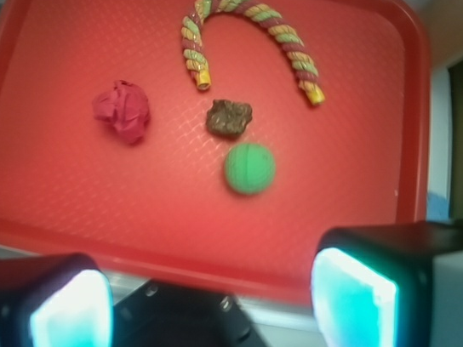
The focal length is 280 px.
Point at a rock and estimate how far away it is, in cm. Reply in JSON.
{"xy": [229, 118], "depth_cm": 22.0}
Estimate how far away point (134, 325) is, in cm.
20.8
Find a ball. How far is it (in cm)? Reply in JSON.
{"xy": [250, 168], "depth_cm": 20.6}
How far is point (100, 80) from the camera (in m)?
0.245
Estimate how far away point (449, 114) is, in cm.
26.7
